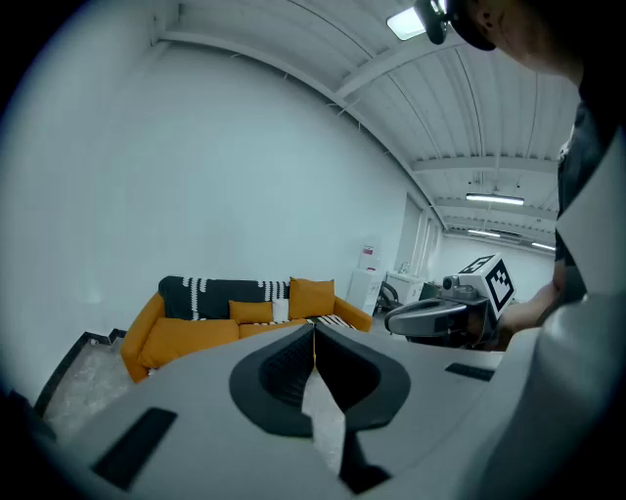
Seen from the camera, of pixel column 349, row 190 and pixel column 387, row 171 the further one is pixel column 387, row 171.
The camera sees pixel column 360, row 286 at a depth of 1.81 m.
The scene depth at pixel column 251, row 289 is 1.17 m.
From the viewpoint of this photo, pixel column 233, row 299 is 1.07 m away.
From where the picture was taken, pixel column 440, row 222 is about 4.29 m away.
Pixel column 440, row 222 and pixel column 233, row 299 are 6.35 m apart.
